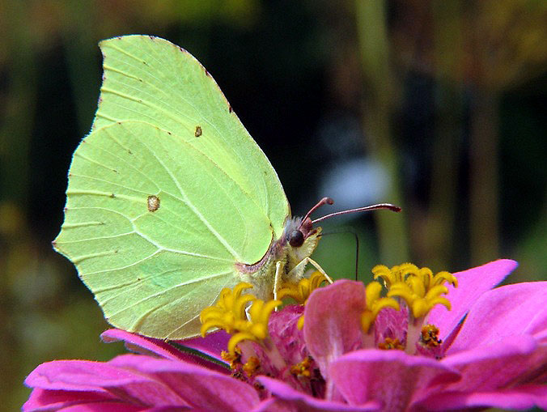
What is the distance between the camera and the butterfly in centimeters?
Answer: 11.5 centimeters
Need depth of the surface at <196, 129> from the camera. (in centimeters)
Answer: 11.6 centimeters
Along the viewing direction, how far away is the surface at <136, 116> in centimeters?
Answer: 11.7 centimeters
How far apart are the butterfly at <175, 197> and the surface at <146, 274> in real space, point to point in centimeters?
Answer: 1.0 centimeters
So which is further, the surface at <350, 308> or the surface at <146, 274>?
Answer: The surface at <146, 274>
